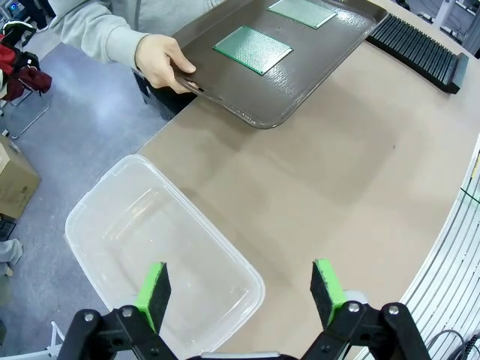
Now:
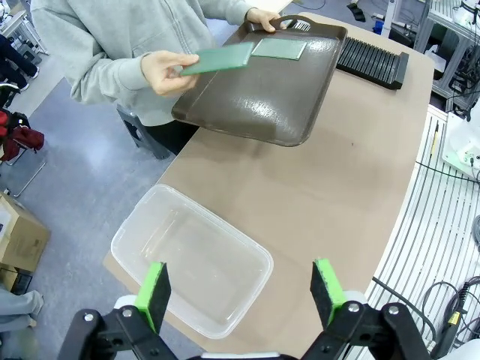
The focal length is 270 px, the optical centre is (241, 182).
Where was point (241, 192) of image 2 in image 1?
[242, 181]
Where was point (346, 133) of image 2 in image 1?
[388, 131]
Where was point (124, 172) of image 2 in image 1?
[127, 128]
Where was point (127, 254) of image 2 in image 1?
[86, 235]
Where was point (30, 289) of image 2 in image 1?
[12, 236]
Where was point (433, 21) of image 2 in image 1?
out of view
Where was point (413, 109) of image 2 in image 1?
[466, 121]
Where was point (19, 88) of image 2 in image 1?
[36, 28]
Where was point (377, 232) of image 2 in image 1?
[403, 266]
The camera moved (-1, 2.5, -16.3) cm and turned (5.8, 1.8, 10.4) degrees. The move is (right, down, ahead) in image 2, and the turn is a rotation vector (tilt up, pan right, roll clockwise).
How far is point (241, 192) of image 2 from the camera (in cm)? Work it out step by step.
Same point in image 1: (242, 181)
Lens distortion: small
With the camera's turn undone = (242, 181) rotated by (-5.8, -1.8, -10.4) degrees = (236, 209)
Shift in y = 209 - 192 = 17 px
Pixels from centre = 209 - 182 = 27 px
Depth = (focal length · move down - pixels from centre · move ahead) / shift = (270 · 2.5 - 27 · (-16.3)) / 17 = (675 - (-440.1)) / 17 = 1115.1 / 17 = 65.6 cm
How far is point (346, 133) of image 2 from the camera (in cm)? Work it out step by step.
Same point in image 1: (388, 131)
Lens distortion: too large to triangulate
Depth ≈ 69.8 cm
